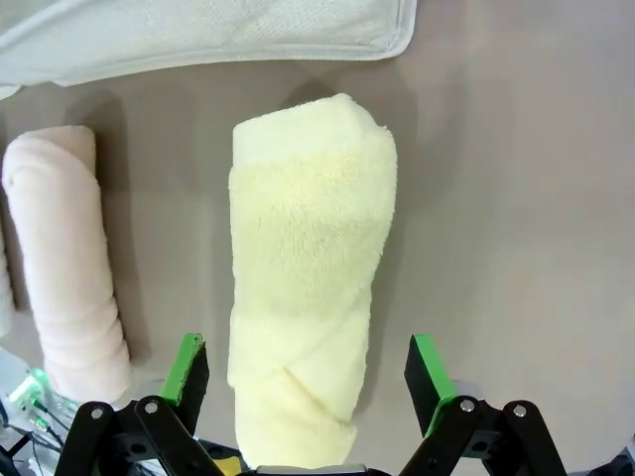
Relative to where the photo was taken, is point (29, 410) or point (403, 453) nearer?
point (403, 453)

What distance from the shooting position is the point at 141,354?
0.277m

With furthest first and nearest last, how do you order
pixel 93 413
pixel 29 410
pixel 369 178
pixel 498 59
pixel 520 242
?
pixel 29 410 → pixel 520 242 → pixel 498 59 → pixel 369 178 → pixel 93 413

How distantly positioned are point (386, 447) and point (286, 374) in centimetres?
15.1

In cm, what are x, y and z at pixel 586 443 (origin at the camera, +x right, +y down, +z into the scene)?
(25.2, 18.6, 22.9)

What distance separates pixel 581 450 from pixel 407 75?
1.170ft

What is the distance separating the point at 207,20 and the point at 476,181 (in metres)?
0.161

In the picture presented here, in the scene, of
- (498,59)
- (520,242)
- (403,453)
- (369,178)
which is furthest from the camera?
(403,453)

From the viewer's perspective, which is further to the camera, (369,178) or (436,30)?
(436,30)

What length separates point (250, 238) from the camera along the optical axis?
153 millimetres

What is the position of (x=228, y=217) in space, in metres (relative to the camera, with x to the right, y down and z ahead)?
(-0.057, -0.018, 0.222)

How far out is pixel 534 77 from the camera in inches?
6.39

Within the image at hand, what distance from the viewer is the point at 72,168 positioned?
0.613 feet

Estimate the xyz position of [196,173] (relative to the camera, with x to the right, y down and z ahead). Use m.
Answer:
(-0.077, -0.046, 0.216)

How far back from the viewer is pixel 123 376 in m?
0.247

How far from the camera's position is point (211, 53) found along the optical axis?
173 mm

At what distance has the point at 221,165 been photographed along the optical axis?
0.696 ft

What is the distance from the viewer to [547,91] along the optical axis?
0.163 m

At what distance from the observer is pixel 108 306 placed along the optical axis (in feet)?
0.768

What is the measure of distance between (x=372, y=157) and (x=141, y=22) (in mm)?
117

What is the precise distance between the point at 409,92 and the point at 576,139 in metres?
0.107

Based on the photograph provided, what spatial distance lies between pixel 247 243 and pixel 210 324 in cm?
12.2

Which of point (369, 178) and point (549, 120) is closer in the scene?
point (369, 178)
